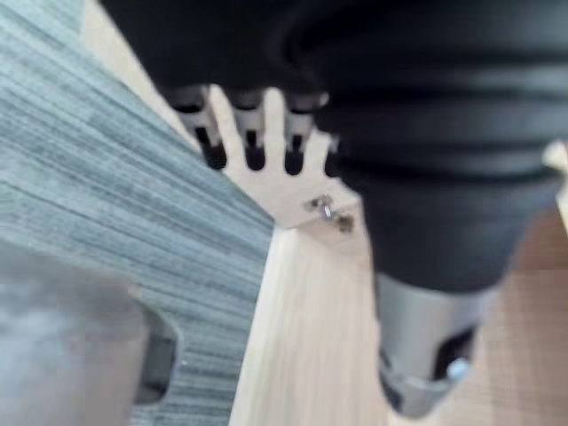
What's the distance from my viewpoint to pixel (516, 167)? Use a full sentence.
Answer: In this image, the depth of pixel (516, 167) is roughly 4.1 cm.
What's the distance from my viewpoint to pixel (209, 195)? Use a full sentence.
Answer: In this image, the depth of pixel (209, 195) is roughly 50.4 cm.
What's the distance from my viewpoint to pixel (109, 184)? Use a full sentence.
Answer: In this image, the depth of pixel (109, 184) is roughly 39.9 cm.
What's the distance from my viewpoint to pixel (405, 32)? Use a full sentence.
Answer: In this image, the depth of pixel (405, 32) is roughly 4.0 cm.
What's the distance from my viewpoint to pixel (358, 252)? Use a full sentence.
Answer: In this image, the depth of pixel (358, 252) is roughly 57.3 cm.
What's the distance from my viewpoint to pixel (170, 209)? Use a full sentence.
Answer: In this image, the depth of pixel (170, 209) is roughly 45.0 cm.
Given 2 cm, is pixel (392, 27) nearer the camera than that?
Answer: no
